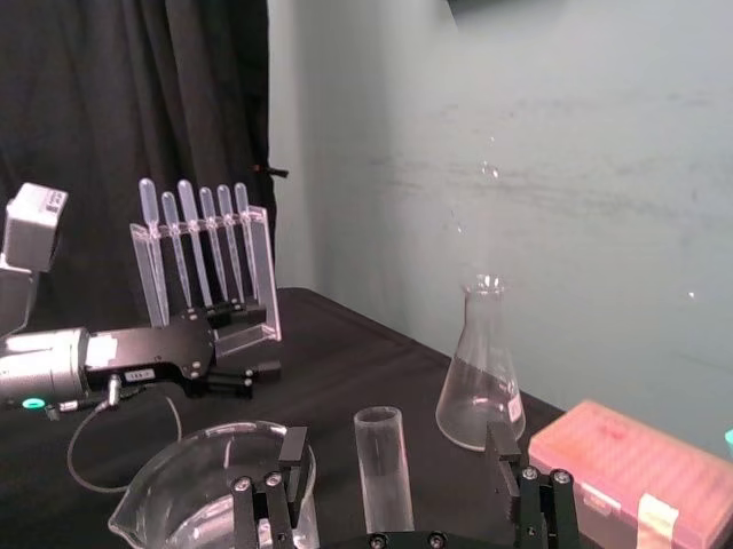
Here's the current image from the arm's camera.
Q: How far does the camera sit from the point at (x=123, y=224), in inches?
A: 43.6 in or so.
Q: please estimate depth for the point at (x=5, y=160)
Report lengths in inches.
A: Its depth is about 39.2 in.
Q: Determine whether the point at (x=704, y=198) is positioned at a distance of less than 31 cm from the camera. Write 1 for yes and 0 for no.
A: 0
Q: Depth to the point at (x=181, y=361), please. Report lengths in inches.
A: Looks like 14.6 in.
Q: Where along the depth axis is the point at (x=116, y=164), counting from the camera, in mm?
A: Its depth is about 1070 mm.
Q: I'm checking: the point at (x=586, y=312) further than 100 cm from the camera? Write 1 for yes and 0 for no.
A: 0
